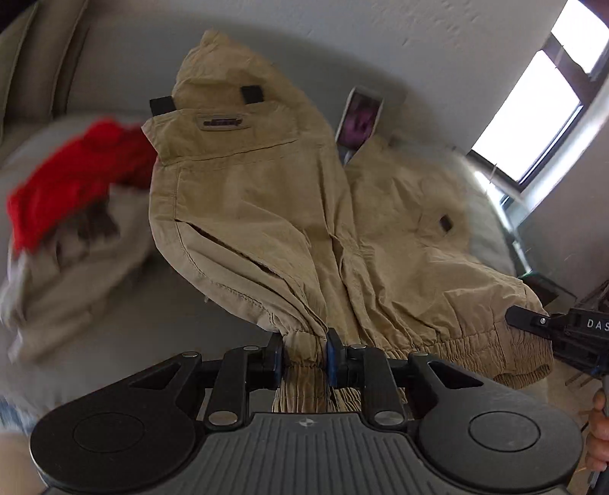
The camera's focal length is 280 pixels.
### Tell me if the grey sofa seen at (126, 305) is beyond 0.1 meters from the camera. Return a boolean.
True

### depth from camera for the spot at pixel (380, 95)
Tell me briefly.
Close to 0.606 meters.

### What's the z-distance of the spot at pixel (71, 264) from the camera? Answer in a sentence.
That's 0.219 meters.

